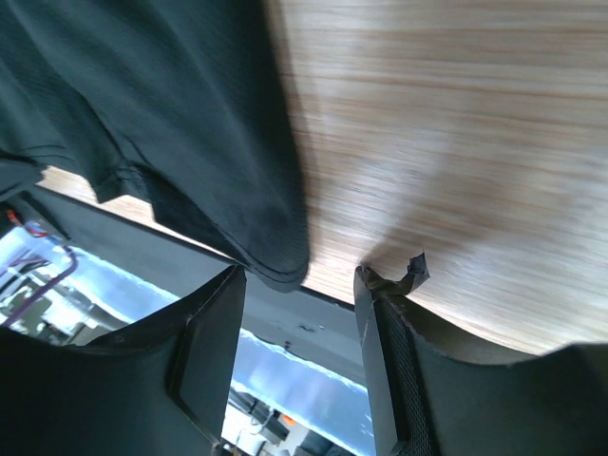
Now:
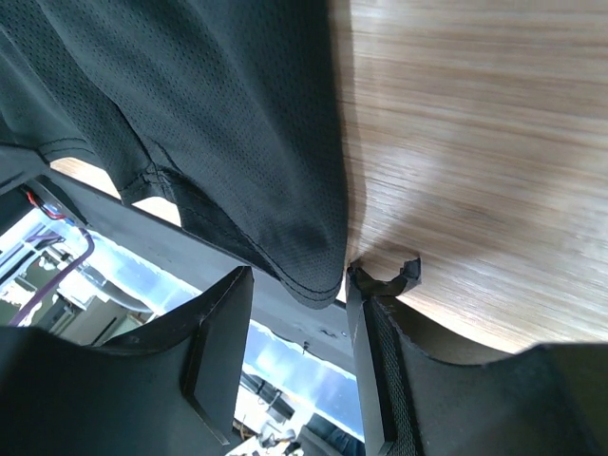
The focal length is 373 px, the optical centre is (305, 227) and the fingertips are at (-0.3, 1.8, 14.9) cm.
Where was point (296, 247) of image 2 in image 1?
[261, 230]
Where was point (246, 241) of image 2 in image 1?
[216, 230]
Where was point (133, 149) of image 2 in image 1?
[104, 144]
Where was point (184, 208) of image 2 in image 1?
[157, 201]
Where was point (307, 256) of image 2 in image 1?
[271, 237]
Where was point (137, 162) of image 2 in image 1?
[109, 158]
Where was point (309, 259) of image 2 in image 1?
[273, 241]
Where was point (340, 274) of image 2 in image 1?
[305, 253]
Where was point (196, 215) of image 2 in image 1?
[167, 207]
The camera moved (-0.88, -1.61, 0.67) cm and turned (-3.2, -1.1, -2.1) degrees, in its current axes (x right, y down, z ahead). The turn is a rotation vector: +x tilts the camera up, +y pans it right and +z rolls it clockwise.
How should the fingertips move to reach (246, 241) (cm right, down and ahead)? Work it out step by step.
In image 1: (216, 230)
Lens distortion: small
Corrected for the turn = (216, 230) rotated by (3.2, 1.1, 2.1) degrees = (224, 206)
Disparity in y = 206 - 241 = -35 px
Pixels from centre = 206 - 227 = -21 px
Depth = (focal length · move down - pixels from centre · move ahead) / disparity = (373 · (-1.61) - (-21) · 0.67) / (-35) = (-600.53 - (-14.07)) / (-35) = -586.46 / (-35) = 16.8 cm
Right of the camera = (x - centre x) · depth / focal length = (246 - 305) · 16.8 / 373 = -2.7 cm
Down from the camera = (y - centre y) · depth / focal length = (241 - 227) · 16.8 / 373 = 0.6 cm
From the fingertips = (right, down, depth) - fingertips = (-2.7, 0.6, 16.8) - (-0.3, 1.8, 14.9) = (-2.4, -1.2, 1.9) cm
Between the fingers? no
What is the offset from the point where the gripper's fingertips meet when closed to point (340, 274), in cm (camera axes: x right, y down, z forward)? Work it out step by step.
In image 1: (305, 253)
Lens distortion: small
Corrected for the turn = (305, 253) rotated by (3.2, 1.1, 2.1) degrees = (312, 232)
Disparity in y = 232 - 274 = -42 px
Pixels from centre = 232 - 227 = 5 px
Depth = (focal length · move down - pixels from centre · move ahead) / disparity = (373 · (-1.61) - 5 · 0.67) / (-42) = (-600.53 - 3.35) / (-42) = -603.88 / (-42) = 14.4 cm
Right of the camera = (x - centre x) · depth / focal length = (340 - 305) · 14.4 / 373 = 1.4 cm
Down from the camera = (y - centre y) · depth / focal length = (274 - 227) · 14.4 / 373 = 1.8 cm
From the fingertips = (right, down, depth) - fingertips = (1.4, 1.8, 14.4) - (-0.3, 1.8, 14.9) = (1.7, 0.0, -0.5) cm
Between the fingers? yes
